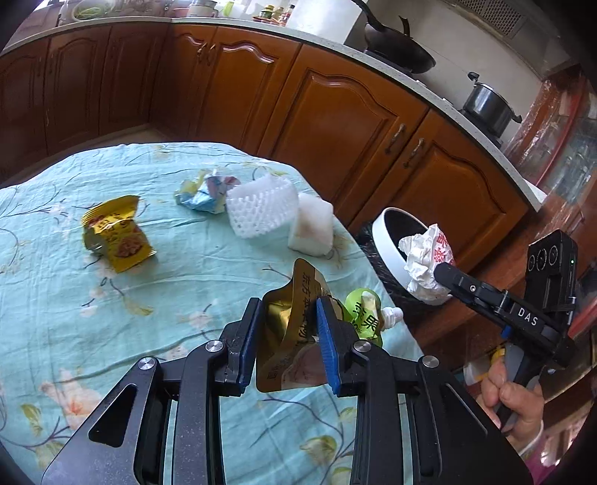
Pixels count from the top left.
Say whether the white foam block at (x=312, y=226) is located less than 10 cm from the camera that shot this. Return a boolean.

False

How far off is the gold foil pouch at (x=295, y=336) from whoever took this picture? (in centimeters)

10.4

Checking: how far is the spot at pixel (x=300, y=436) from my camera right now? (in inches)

5.4

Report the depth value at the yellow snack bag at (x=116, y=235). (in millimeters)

153

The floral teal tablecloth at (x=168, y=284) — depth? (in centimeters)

18.6

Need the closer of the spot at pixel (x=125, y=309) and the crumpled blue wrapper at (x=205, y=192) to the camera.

spot at pixel (x=125, y=309)

